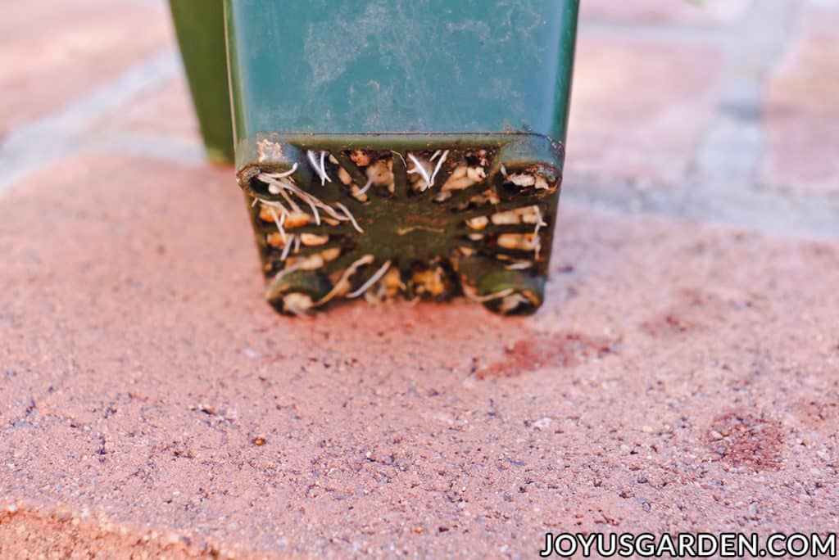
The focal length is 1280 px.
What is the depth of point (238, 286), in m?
0.301
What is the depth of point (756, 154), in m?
0.356
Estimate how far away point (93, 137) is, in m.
0.383
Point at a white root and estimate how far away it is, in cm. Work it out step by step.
Location: (309, 200)
Endpoints: (256, 177), (363, 231)
Size in pixels = sqrt((363 - 256)**2 + (231 - 177)**2) = 120 px
Actual size ~ 2.4 cm
Depth = focal length * actual size / size in pixels = 1280 * 2.4 / 120 = 25.6 cm
